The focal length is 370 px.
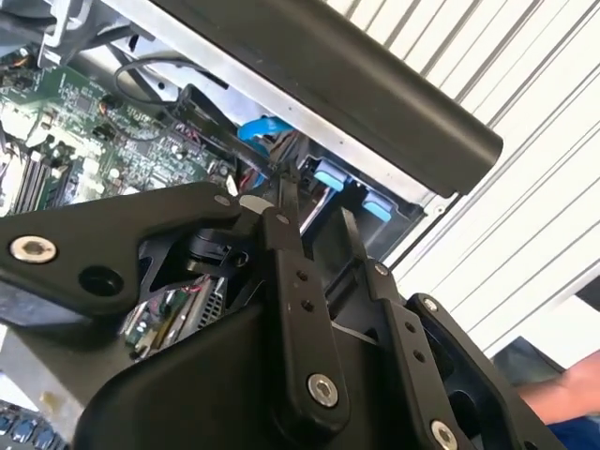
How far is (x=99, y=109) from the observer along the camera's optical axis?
1.060 feet

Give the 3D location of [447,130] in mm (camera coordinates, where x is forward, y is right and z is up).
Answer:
(171, 69, 43)

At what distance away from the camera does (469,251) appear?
0.39 metres

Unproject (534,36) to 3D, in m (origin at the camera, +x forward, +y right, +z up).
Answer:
(0.294, 0.189, 0.150)

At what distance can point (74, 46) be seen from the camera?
186 millimetres

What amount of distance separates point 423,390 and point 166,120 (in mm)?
316

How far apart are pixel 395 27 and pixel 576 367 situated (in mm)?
622

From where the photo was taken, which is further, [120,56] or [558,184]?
[558,184]

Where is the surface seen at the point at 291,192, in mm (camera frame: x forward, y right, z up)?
(147, -3, 12)

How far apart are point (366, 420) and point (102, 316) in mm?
52

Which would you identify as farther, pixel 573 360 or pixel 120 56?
pixel 573 360

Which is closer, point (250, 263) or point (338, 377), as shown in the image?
point (338, 377)

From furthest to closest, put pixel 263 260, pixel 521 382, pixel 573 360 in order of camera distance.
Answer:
pixel 521 382 > pixel 573 360 > pixel 263 260

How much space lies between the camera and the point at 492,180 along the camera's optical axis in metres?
0.35

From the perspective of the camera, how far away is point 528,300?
414 mm

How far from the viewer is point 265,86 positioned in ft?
0.54

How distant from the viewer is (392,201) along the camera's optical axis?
7.98 inches

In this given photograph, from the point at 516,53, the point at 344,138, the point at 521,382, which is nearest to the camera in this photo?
the point at 344,138

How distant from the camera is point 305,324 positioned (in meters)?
0.08

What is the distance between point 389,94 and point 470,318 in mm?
354

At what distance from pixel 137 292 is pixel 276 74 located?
122mm

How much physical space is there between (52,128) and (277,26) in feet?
0.92

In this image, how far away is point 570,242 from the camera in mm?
375
